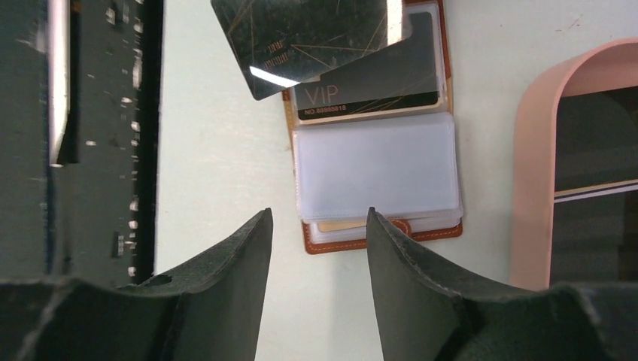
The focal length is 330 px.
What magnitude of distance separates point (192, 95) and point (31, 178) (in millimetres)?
124

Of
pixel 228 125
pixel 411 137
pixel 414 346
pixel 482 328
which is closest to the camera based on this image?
pixel 482 328

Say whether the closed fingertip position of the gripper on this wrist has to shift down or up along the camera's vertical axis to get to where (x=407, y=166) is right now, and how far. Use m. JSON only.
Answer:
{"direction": "up", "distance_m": 0.025}

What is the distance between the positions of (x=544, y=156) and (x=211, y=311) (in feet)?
0.578

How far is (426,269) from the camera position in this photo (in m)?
0.084

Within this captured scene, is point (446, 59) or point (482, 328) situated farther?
point (446, 59)

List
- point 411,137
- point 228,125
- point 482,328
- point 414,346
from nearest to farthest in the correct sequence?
point 482,328, point 414,346, point 411,137, point 228,125

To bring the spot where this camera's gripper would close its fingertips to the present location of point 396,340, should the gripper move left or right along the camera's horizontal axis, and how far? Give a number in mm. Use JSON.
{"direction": "right", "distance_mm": 23}

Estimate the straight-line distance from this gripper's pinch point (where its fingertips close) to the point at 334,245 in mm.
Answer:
69

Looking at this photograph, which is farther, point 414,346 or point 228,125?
point 228,125

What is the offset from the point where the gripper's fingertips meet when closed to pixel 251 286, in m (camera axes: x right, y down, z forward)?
(-0.021, 0.018, -0.044)

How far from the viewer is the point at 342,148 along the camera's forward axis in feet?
0.636

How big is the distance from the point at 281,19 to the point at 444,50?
0.339ft

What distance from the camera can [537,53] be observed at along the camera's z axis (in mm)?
200

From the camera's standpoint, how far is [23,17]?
0.674ft

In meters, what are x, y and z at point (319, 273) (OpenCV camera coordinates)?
(-0.002, 0.063, 0.221)

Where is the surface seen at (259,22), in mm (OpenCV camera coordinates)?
(-29, -74, 150)

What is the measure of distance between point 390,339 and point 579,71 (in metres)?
0.190

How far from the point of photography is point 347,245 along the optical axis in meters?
0.212

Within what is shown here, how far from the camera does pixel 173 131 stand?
0.215m

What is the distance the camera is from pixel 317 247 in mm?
215

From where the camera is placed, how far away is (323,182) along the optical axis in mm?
194

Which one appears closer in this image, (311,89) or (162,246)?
(311,89)

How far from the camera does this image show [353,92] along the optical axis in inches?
7.71

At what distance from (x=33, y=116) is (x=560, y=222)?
1.136 feet

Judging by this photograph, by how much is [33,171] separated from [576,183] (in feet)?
1.144

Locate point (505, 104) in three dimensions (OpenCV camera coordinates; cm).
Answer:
(11.7, -4.8, 20.4)
